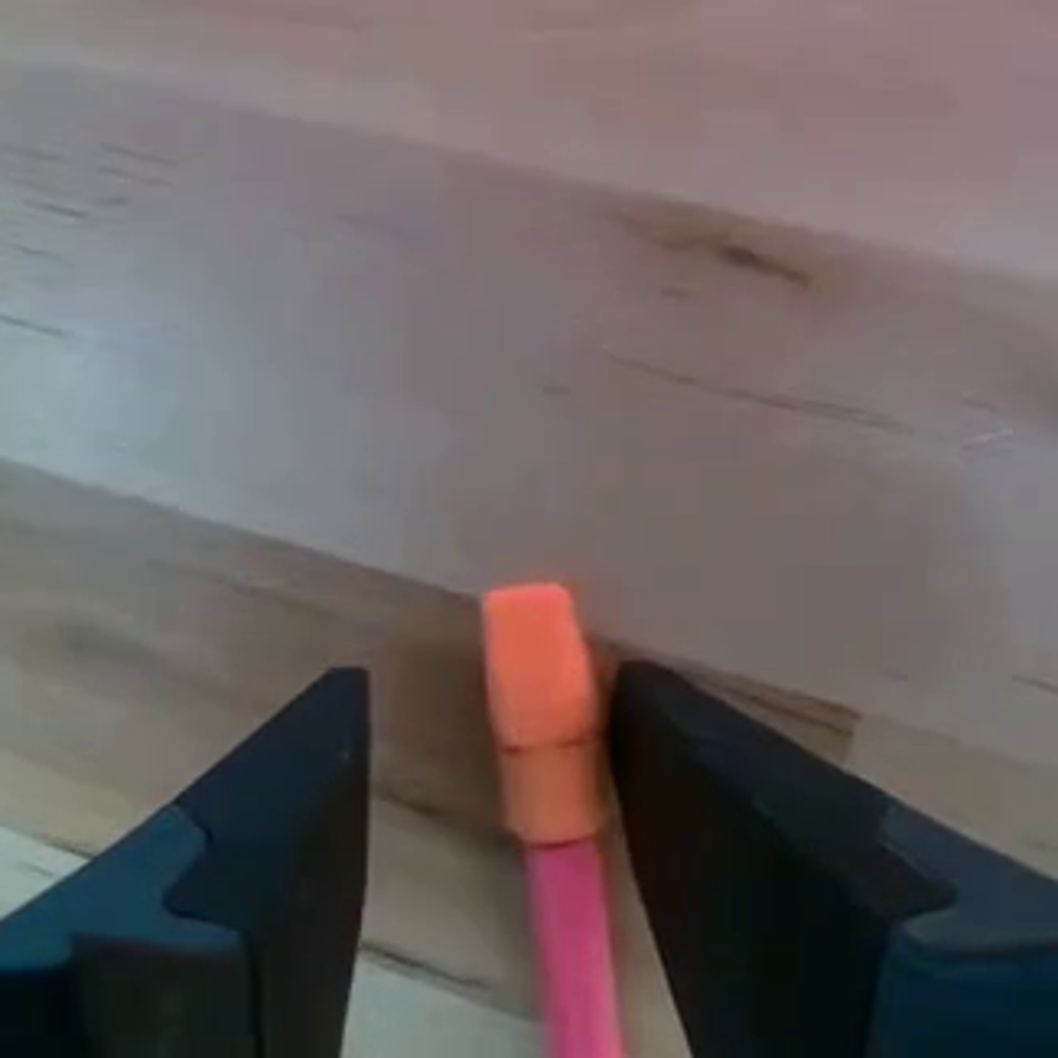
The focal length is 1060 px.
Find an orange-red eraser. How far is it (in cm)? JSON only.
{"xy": [542, 711], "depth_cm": 9.5}
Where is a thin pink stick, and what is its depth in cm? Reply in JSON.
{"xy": [564, 867], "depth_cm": 9.7}
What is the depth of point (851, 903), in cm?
6.2
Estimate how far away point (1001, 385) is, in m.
0.09
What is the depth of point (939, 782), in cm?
9.4
